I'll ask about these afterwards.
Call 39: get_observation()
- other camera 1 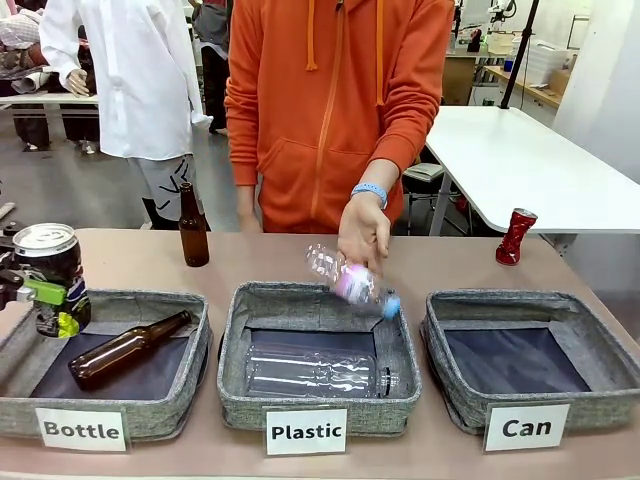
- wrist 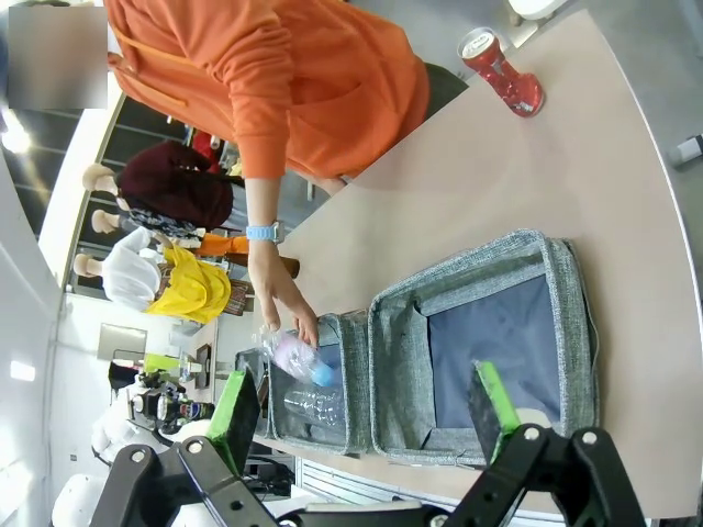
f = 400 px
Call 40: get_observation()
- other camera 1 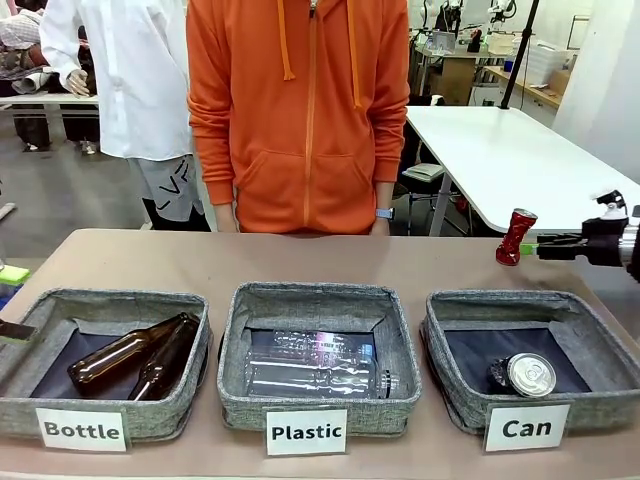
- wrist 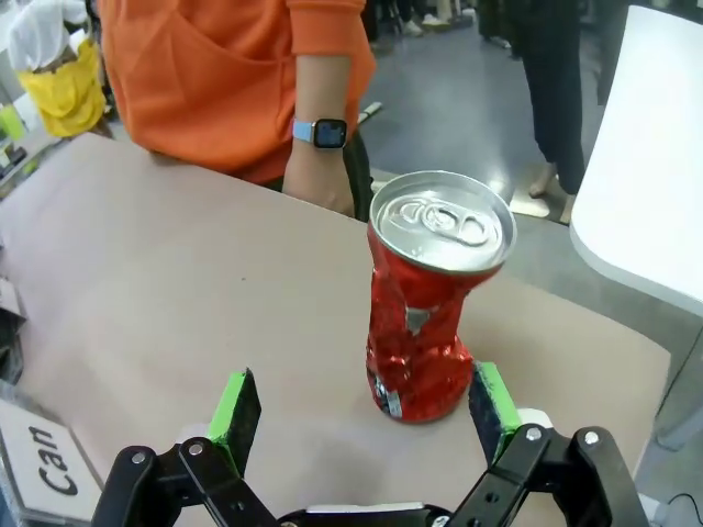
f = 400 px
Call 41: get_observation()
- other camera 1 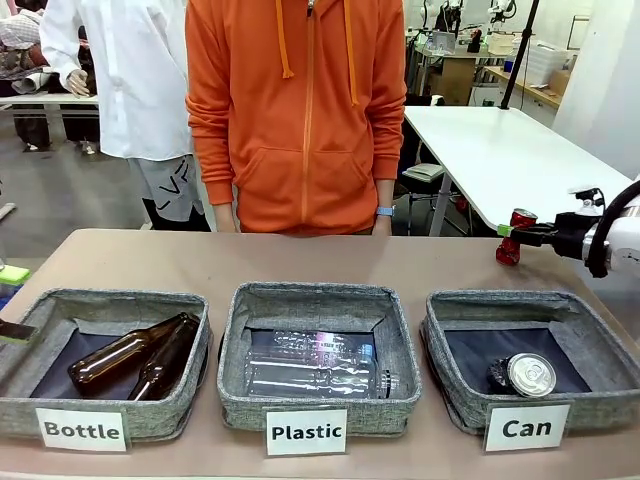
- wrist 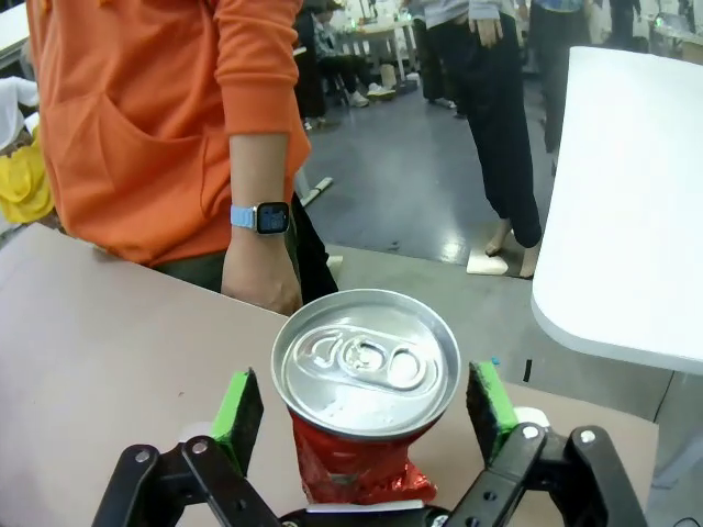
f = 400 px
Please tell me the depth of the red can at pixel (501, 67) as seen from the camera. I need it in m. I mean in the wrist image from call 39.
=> Maybe 0.4 m.
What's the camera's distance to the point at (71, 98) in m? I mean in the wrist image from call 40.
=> Estimated at 1.7 m.
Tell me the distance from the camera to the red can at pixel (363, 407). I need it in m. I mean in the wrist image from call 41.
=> Approximately 0.1 m.
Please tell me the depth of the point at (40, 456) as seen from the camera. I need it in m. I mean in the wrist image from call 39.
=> About 3.6 m from the camera.
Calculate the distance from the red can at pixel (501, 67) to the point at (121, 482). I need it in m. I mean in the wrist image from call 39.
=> Straight line: 0.5 m.
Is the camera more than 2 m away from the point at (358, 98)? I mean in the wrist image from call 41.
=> yes
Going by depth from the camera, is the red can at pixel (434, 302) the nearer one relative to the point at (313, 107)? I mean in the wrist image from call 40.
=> yes
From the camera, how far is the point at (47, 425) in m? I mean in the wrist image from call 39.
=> It's 4.1 m away.
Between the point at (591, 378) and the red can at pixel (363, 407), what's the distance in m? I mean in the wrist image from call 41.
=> Straight line: 1.3 m.
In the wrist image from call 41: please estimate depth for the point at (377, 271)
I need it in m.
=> Looks like 1.7 m.
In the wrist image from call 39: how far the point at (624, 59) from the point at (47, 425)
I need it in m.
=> Close to 6.7 m.
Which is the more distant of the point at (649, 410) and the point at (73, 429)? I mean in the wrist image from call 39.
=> The point at (73, 429) sits farther back.
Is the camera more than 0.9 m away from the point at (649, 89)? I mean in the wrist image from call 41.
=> no
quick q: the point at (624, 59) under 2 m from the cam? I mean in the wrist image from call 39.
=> yes
